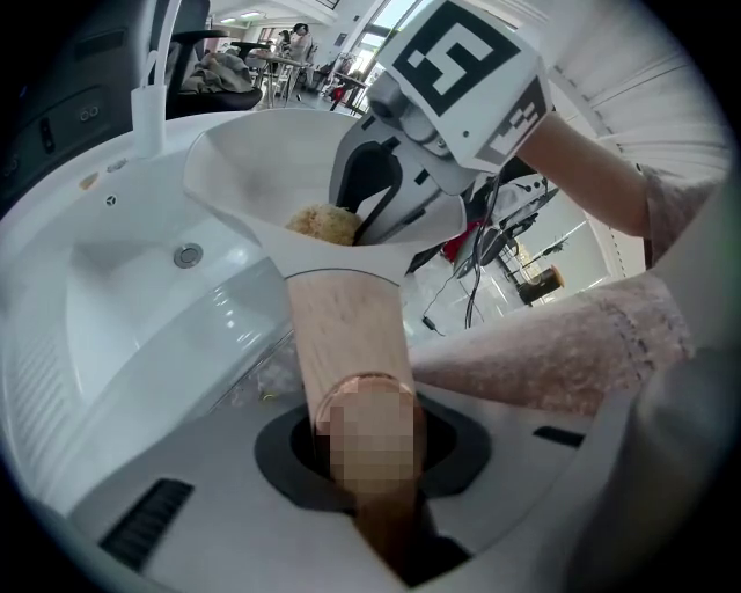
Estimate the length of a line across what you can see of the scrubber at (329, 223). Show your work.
Physical size ≈ 5.4 cm
Edges: (296, 212), (356, 232)
Size in the image = sqrt((356 - 296)^2 + (232 - 212)^2) = 63 px
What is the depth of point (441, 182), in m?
0.100
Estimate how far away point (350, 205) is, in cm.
17.0
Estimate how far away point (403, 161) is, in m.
0.107
